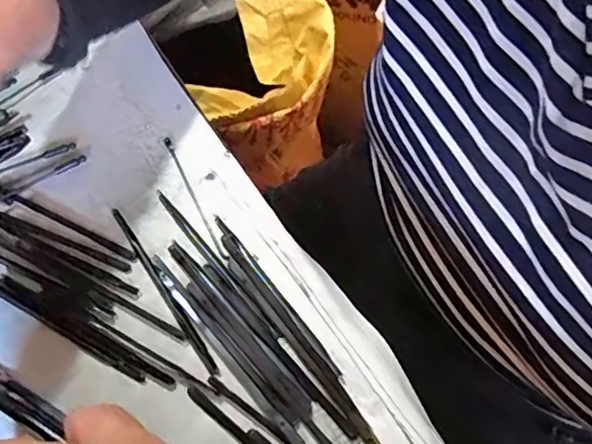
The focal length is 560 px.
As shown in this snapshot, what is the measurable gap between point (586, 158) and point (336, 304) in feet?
0.37

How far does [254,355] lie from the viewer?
239 millimetres

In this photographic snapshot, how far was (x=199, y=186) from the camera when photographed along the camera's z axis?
0.939 ft

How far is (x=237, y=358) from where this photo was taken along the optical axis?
0.781 ft

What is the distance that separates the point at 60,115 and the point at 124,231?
9.0 centimetres

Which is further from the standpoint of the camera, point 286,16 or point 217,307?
point 286,16

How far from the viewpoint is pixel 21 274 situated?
265mm

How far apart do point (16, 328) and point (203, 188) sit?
0.350 feet

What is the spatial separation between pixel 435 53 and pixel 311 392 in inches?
5.92

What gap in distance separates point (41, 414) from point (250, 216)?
0.407 feet

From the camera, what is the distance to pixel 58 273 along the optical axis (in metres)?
0.27

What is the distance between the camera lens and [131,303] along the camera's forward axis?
10.04 inches

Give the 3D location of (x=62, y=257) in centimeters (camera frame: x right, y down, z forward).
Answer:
(-11.2, 1.7, 27.1)

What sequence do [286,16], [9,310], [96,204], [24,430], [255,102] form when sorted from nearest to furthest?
[24,430]
[9,310]
[96,204]
[255,102]
[286,16]

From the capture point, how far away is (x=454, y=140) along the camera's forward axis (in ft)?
0.78

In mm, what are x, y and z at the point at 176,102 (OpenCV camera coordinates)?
(-67, -67, 315)

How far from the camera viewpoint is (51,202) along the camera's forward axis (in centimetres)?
28.9

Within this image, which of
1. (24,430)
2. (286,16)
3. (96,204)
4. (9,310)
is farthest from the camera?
(286,16)

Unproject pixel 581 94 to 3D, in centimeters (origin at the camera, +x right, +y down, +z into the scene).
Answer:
(9.5, -4.2, 18.7)

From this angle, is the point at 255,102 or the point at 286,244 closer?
the point at 286,244

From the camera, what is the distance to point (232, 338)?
242 millimetres

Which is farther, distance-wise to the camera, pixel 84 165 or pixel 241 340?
pixel 84 165

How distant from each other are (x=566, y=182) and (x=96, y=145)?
23.1 cm
